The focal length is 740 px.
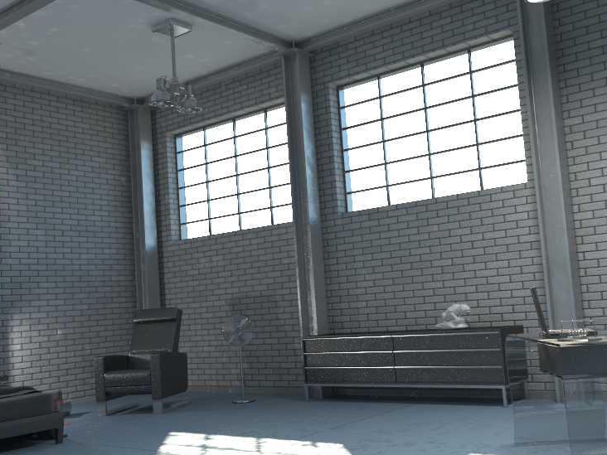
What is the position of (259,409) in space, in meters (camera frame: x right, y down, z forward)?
(-0.45, 1.84, 7.41)

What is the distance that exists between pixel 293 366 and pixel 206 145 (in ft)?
10.7

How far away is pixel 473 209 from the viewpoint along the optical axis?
720 cm

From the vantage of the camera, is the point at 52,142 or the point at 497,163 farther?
the point at 52,142

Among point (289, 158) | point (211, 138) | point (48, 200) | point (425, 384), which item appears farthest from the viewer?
point (211, 138)

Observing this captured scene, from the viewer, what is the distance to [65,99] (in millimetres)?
9523

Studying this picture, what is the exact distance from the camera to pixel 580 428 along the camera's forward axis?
3.49 meters

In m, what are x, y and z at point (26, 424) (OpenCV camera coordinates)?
(-2.22, 1.58, 5.89)

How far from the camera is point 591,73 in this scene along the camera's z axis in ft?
21.5

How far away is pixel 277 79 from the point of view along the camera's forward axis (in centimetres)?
889

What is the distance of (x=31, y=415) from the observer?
5.98 meters

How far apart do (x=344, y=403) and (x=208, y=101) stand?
4.40 m

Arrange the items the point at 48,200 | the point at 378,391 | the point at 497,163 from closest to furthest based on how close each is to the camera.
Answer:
the point at 497,163 < the point at 378,391 < the point at 48,200

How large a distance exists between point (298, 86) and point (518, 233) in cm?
299

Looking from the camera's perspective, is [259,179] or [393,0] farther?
[259,179]

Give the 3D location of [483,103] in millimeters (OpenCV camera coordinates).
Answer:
(1816, -1252, 7401)

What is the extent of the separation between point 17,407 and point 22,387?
416mm

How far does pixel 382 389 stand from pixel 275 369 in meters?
1.51

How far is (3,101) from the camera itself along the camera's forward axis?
885 centimetres

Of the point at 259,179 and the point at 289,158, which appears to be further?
the point at 259,179

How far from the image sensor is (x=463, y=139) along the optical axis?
7526mm

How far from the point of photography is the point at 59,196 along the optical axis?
9.27 metres

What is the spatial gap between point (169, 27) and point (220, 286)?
3311mm
